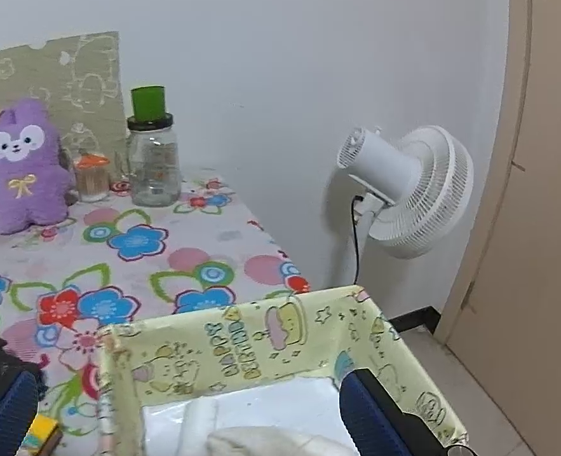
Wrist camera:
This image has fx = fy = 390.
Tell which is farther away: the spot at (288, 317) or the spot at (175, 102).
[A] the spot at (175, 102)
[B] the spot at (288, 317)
A
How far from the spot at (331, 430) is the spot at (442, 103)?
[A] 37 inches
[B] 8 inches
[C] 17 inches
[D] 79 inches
A
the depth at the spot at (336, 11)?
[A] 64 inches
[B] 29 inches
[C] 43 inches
B
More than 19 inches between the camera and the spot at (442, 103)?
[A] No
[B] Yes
B
